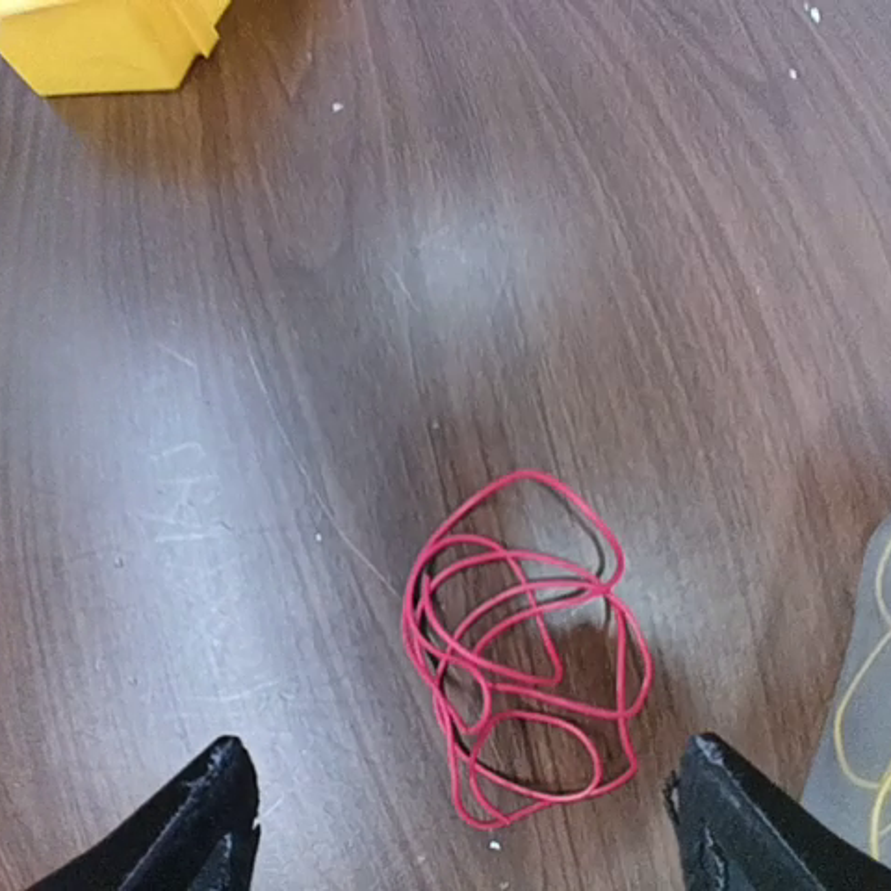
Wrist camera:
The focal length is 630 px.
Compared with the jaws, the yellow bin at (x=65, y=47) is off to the left.
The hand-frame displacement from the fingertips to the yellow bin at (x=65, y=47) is 0.182 m left, 0.168 m up and 0.203 m forward.
